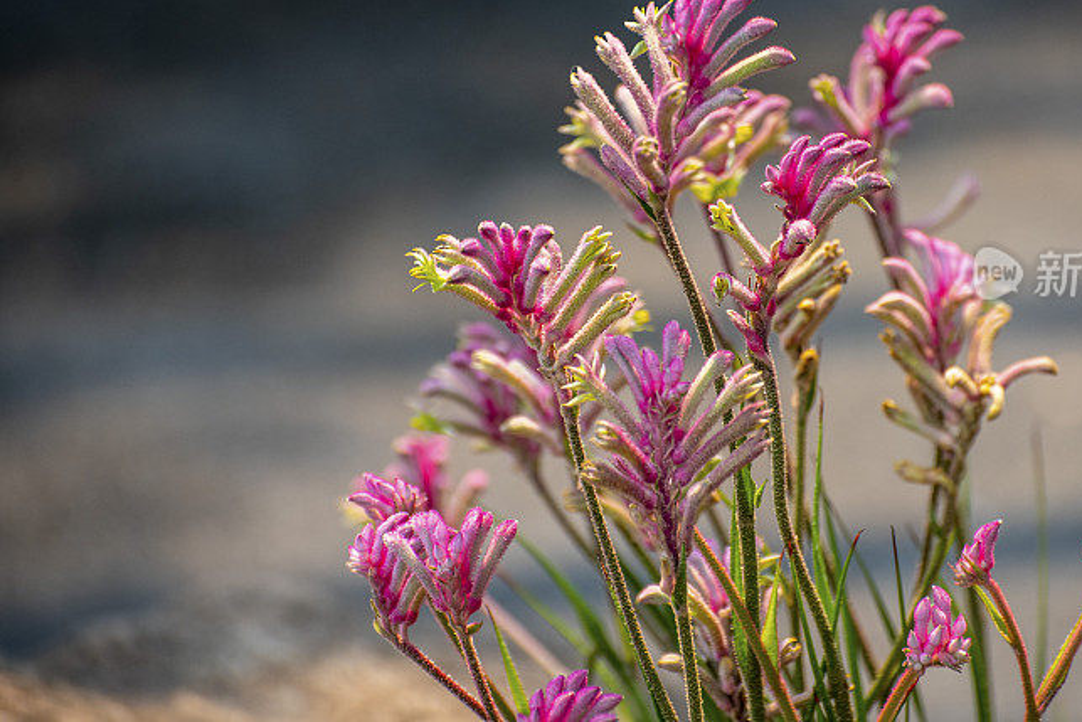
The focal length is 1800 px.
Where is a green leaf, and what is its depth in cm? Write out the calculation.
Pixel: (586, 618)
Endpoints: (522, 537), (636, 690)
Size in pixels = √((636 - 522)² + (690 - 537)²) = 191 px
True size ≈ 6.8 cm
Depth = focal length × true size / size in pixels = 1800 × 6.8 / 191 = 64.1 cm
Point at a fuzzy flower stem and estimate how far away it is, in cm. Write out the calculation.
Pixel: (687, 281)
Endpoints: (660, 209), (714, 352)
Size in pixels = √((714 - 660)² + (352 - 209)²) = 153 px
True size ≈ 4.1 cm
Depth = focal length × true size / size in pixels = 1800 × 4.1 / 153 = 48.2 cm
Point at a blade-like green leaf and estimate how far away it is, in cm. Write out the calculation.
Pixel: (510, 668)
Endpoints: (488, 610), (524, 711)
Size in pixels = √((524 - 488)² + (711 - 610)²) = 107 px
True size ≈ 3.3 cm
Depth = focal length × true size / size in pixels = 1800 × 3.3 / 107 = 55.5 cm
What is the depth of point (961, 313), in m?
0.540
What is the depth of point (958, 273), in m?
0.539
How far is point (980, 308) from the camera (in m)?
0.541
